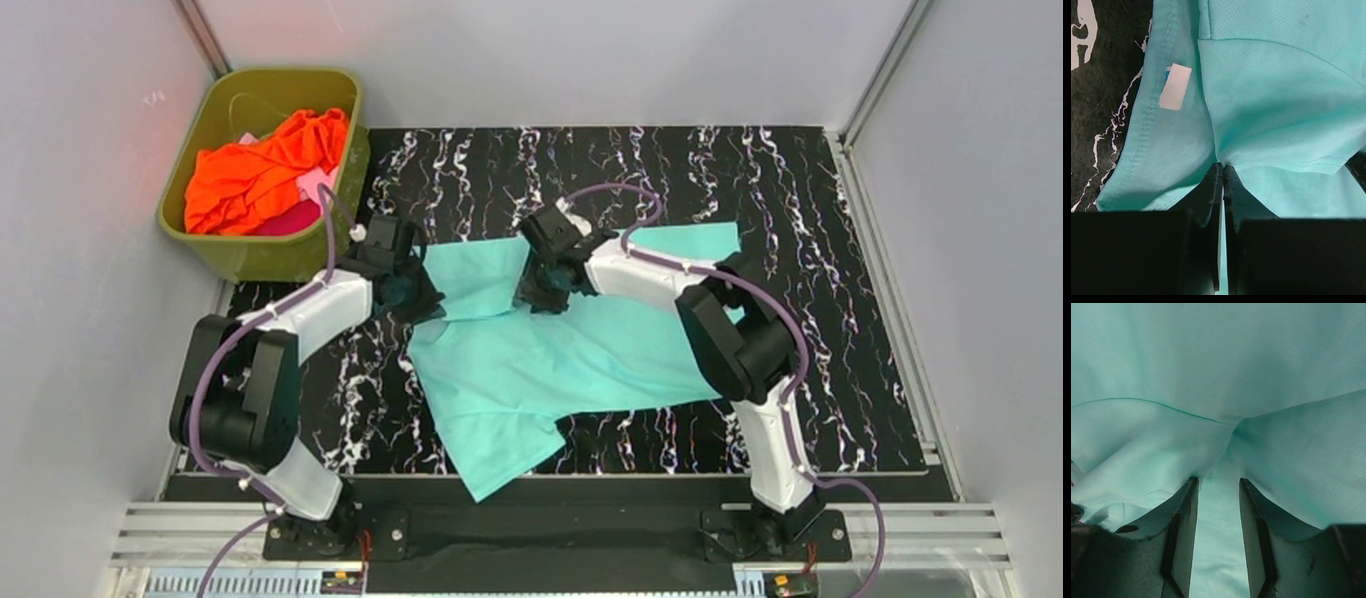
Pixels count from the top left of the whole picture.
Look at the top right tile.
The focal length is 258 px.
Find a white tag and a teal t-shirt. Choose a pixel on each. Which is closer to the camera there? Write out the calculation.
White tag: at (1176, 86), depth ~ 14.9 cm
Teal t-shirt: at (1292, 77), depth ~ 17.0 cm
Comparison: 14.9 < 17.0
Answer: white tag
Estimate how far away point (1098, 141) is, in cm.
14.9
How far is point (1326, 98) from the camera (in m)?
0.185
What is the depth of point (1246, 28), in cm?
14.2
